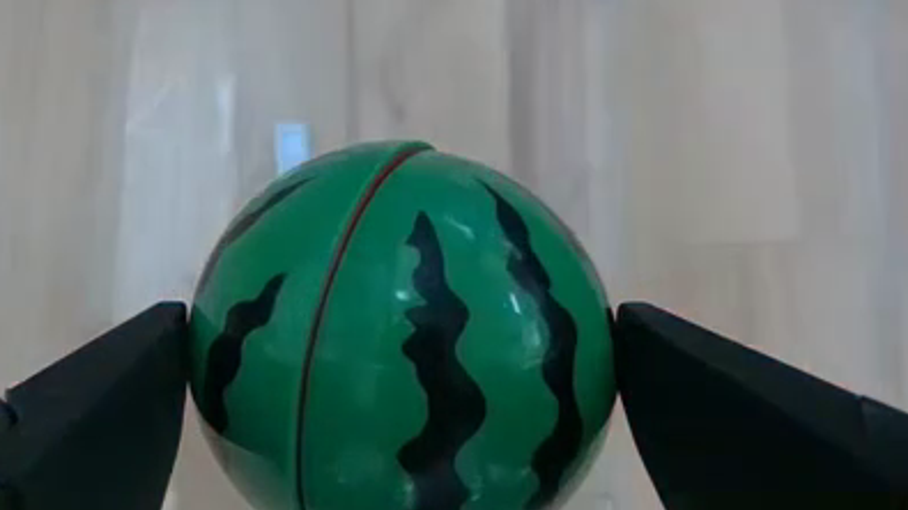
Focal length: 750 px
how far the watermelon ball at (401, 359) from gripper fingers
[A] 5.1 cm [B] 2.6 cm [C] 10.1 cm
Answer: B
